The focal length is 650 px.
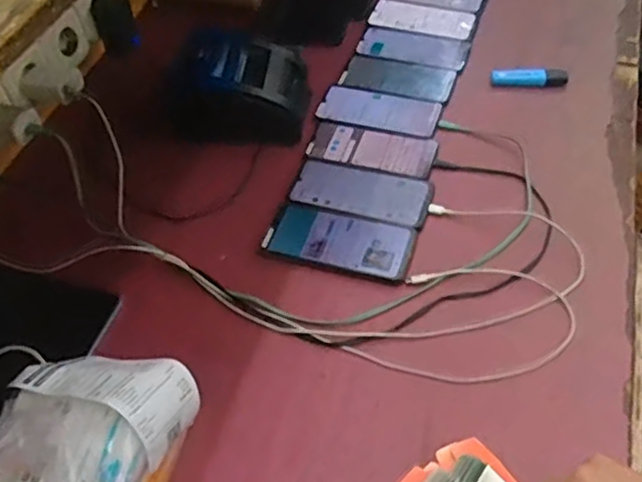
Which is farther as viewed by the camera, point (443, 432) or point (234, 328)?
point (234, 328)

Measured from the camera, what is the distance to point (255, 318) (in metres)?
0.709

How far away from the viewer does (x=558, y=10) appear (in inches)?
41.54

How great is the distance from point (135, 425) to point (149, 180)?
15.87 inches

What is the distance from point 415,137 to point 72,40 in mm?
488

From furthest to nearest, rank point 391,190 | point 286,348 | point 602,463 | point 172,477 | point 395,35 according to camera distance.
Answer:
point 395,35
point 391,190
point 286,348
point 172,477
point 602,463

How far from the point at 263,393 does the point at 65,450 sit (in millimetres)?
189

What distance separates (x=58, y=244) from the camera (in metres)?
0.742

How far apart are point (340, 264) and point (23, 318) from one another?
44.3 centimetres

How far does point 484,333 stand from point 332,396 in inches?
6.89

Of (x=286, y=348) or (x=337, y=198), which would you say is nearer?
(x=286, y=348)

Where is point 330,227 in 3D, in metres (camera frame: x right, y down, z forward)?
(0.011, -0.016, 0.765)

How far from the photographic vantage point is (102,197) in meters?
0.813

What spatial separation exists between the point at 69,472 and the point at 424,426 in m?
0.321

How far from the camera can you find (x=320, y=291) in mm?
727

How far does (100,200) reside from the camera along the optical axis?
81.2cm

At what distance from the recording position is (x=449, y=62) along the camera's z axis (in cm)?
95.4

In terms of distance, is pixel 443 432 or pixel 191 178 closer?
pixel 443 432

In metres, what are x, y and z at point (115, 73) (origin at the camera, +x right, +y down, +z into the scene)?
(-0.293, -0.239, 0.939)

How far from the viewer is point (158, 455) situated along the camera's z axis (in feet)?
1.789

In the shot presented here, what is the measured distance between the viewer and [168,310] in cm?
71.3

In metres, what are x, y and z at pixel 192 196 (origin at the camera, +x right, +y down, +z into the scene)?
(-0.164, -0.057, 0.835)

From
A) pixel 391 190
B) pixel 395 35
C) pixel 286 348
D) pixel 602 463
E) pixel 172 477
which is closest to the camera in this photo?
pixel 602 463
